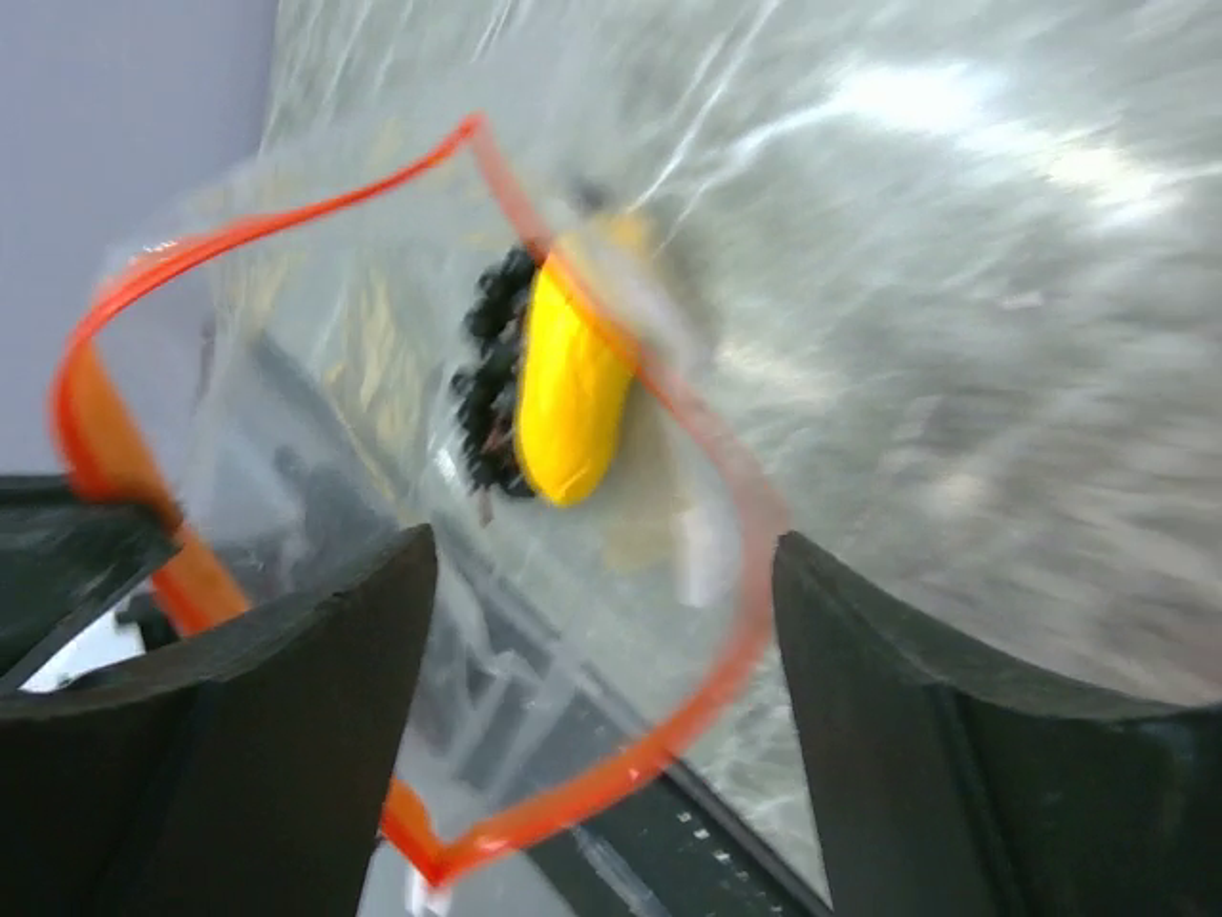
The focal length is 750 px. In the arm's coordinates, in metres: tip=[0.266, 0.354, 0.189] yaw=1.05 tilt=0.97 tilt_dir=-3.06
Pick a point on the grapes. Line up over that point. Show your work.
Grapes: at (493, 383)
Going straight down, the gripper lands at: (909, 459)
Error right in the image ≈ -0.186 m
Error up in the image ≈ 0.026 m
Image right, in the arm's axes = (cos(yaw), sin(yaw)) = (cos(1.05), sin(1.05)) = (0.498, 0.867)
Image up, in the arm's axes = (-sin(yaw), cos(yaw)) = (-0.867, 0.498)
Move = error right × image right + error up × image up = -0.186 × (0.498, 0.867) + 0.026 × (-0.867, 0.498) = (-0.115, -0.148) m
Goal = tip + move = (0.266, 0.354) + (-0.115, -0.148) = (0.151, 0.206) m
Length of the move = √((-0.115)² + (-0.148)²) = 0.187 m
Lined up before moving (within 0.02 m)? 0.187 ≥ 0.02, so no
